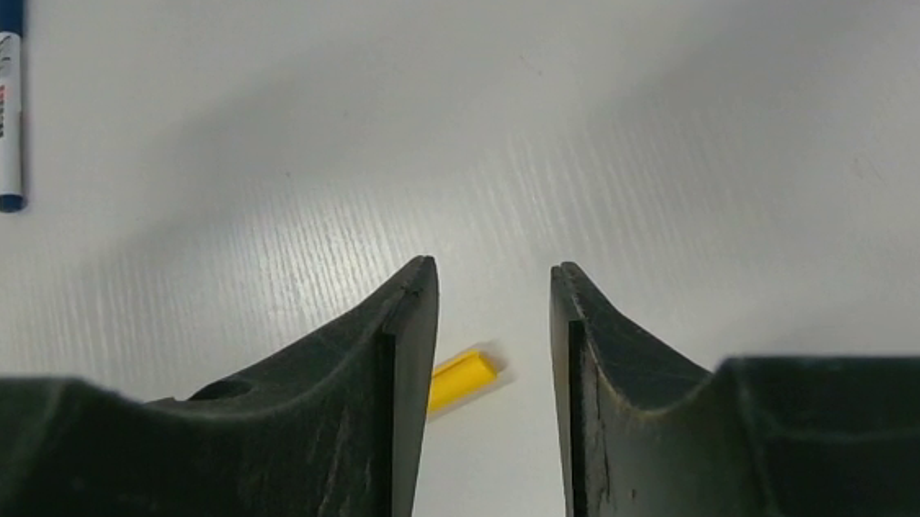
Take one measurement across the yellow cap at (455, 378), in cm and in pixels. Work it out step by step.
Physical size ≈ 1.5 cm
Opposite edges: (447, 361), (465, 396)
Size in pixels = √((465 − 447)² + (396 − 361)²) = 39 px
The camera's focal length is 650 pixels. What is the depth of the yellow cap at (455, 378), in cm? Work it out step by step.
Depth = focal length × physical size ÷ size in pixels = 650 × 1.5 ÷ 39 = 25.0 cm
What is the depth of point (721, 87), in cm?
24.2
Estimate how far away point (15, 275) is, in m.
0.321
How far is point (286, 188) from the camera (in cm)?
28.6
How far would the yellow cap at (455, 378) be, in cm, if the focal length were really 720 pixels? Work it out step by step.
Depth = focal length × physical size ÷ size in pixels = 720 × 1.5 ÷ 39 = 27.7 cm
